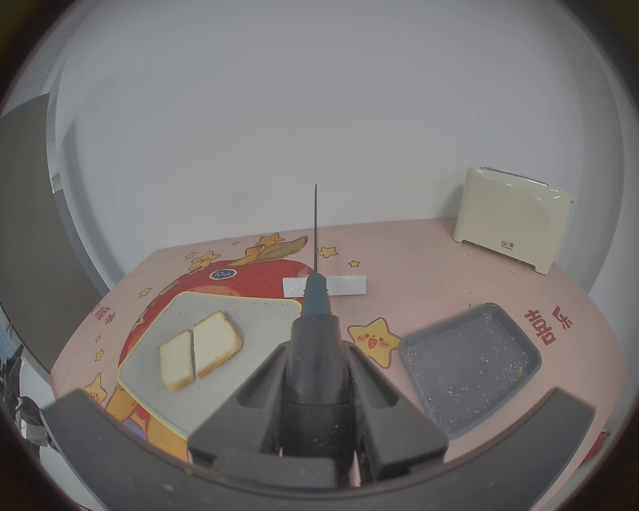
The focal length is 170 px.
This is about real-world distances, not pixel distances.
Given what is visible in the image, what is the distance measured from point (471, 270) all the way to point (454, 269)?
0.033m

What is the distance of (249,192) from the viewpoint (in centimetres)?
41.2

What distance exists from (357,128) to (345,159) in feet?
0.252

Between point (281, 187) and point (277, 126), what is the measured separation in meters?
0.145

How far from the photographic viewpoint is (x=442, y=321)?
17.5 cm

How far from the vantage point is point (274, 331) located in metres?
0.197

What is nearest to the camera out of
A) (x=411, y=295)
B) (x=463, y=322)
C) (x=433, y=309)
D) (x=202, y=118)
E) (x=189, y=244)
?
(x=463, y=322)

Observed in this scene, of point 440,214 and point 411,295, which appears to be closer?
point 411,295

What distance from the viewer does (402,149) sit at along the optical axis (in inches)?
13.59

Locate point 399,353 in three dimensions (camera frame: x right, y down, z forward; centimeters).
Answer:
(8.0, 9.7, 14.7)

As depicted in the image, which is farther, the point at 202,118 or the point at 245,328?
the point at 202,118

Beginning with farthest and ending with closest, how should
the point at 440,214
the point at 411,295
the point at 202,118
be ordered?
the point at 440,214
the point at 202,118
the point at 411,295

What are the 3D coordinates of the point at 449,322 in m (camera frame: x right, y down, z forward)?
(0.151, 0.077, 0.162)

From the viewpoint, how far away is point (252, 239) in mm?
450

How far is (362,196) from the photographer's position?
411mm

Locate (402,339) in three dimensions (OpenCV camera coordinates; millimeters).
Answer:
(86, 86, 156)

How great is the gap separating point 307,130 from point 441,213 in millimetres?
414

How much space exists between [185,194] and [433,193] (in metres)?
0.699

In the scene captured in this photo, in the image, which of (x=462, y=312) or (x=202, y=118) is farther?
(x=202, y=118)

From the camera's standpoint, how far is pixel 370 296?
0.755ft

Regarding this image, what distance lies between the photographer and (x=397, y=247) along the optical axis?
0.329 m

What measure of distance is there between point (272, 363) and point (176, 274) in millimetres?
427

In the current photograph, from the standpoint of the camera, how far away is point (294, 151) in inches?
14.24
